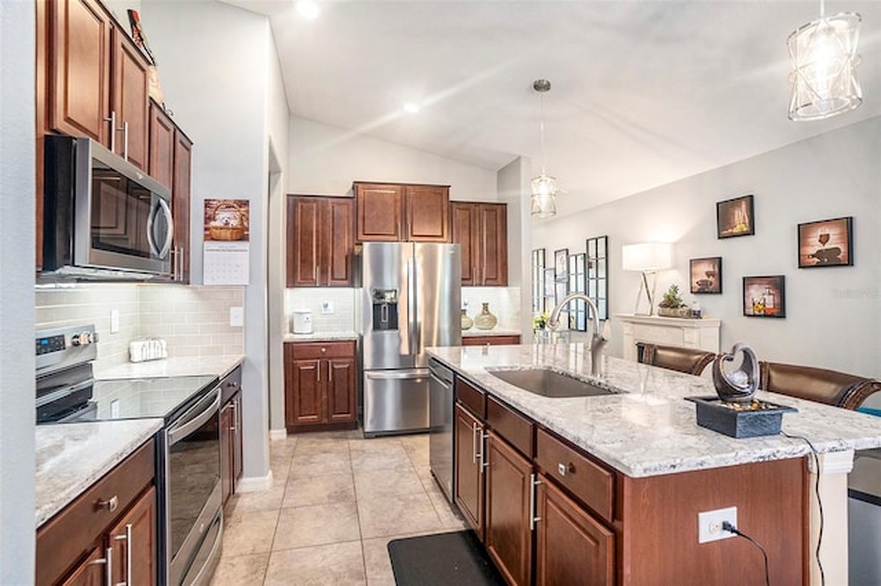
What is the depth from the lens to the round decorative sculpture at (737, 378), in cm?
135.2
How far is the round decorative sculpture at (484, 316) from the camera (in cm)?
507.4
